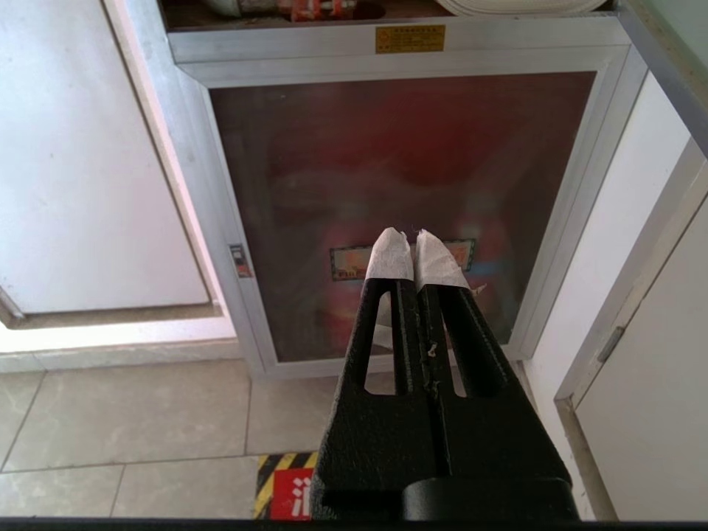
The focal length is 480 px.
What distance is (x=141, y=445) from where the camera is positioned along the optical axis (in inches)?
49.29

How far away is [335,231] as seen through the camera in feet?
2.855

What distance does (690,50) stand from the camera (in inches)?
17.58

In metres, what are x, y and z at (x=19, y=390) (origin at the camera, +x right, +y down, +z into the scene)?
(-0.944, 0.353, 1.376)

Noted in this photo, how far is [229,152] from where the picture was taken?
0.742 m

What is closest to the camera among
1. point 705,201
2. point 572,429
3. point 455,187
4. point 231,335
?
point 705,201

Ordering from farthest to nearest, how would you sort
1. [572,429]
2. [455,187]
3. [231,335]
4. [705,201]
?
[231,335]
[572,429]
[455,187]
[705,201]

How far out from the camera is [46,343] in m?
1.355

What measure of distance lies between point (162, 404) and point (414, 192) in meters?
0.965

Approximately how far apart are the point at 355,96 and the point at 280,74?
0.356 feet

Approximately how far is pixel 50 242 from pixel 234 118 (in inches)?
27.66

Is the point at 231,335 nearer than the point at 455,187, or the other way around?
the point at 455,187

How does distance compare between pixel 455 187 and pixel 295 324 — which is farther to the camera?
pixel 295 324

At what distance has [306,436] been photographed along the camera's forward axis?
1.247 m

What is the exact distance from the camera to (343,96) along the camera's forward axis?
26.95 inches

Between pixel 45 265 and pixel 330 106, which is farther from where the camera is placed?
pixel 45 265

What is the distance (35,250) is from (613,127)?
1244 mm

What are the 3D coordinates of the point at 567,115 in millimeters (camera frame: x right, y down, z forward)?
(326, -230, 719)

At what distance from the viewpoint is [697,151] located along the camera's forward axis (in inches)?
24.11

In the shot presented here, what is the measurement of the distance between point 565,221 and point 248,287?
616 mm

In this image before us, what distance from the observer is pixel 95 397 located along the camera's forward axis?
4.449ft

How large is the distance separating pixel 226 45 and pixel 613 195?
2.114 ft

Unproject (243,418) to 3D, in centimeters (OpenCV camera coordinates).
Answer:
(-29.7, 41.4, 130.5)
